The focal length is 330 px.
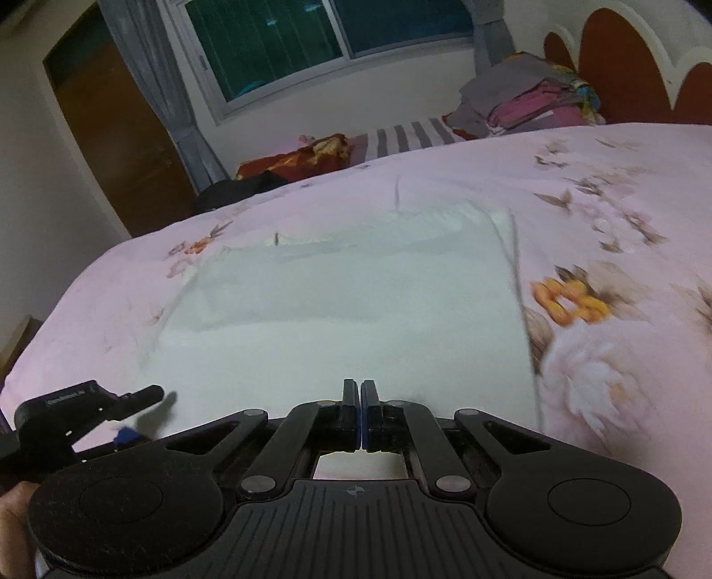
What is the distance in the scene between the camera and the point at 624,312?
0.619 ft

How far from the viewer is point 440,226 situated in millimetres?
331

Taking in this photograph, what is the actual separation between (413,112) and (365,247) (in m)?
1.720

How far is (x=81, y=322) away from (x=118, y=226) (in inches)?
91.44

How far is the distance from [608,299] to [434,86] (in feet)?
6.040

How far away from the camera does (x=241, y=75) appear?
1563mm

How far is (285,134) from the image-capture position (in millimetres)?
1781

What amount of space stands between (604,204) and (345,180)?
372 mm

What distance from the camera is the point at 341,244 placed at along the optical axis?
36.1 centimetres

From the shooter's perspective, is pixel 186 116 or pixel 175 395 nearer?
pixel 175 395

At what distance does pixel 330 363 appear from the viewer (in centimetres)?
24.5

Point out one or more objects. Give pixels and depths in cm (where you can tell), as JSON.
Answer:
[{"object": "window", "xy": [311, 40]}, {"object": "pink floral bedsheet", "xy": [578, 187], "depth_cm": 31.4}]

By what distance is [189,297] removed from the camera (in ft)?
1.276

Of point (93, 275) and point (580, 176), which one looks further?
point (93, 275)

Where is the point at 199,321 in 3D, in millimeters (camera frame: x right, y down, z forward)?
(-174, 17, 341)

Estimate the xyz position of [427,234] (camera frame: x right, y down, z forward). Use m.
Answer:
(0.074, -0.074, 0.326)

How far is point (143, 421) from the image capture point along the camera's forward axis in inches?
10.05
